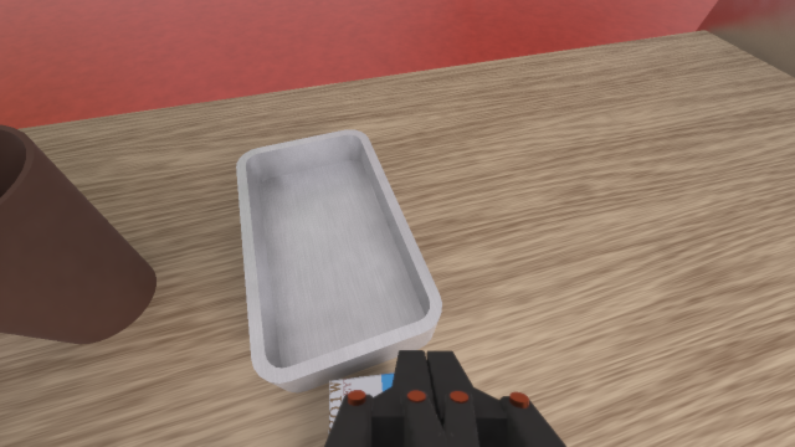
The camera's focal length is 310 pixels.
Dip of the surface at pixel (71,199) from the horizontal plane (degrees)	83 degrees
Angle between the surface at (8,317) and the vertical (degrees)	7 degrees
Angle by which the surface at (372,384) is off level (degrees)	1 degree
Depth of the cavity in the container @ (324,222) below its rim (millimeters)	30 mm
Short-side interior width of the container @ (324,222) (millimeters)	96 mm
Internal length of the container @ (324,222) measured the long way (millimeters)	174 mm
